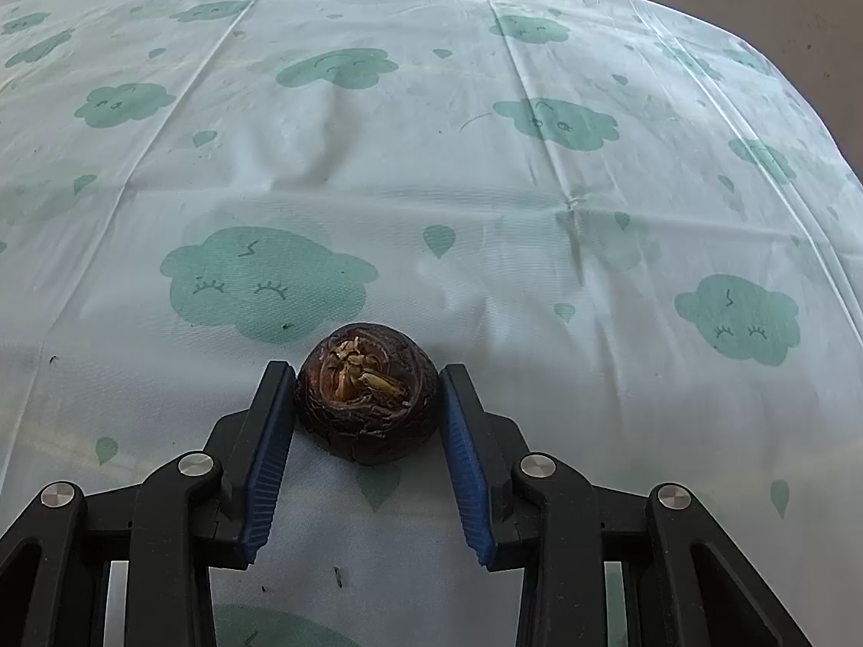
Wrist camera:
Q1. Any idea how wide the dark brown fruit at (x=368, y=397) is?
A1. About 35 mm across.

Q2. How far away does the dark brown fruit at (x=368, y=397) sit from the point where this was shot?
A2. The dark brown fruit at (x=368, y=397) sits about 106 mm away.

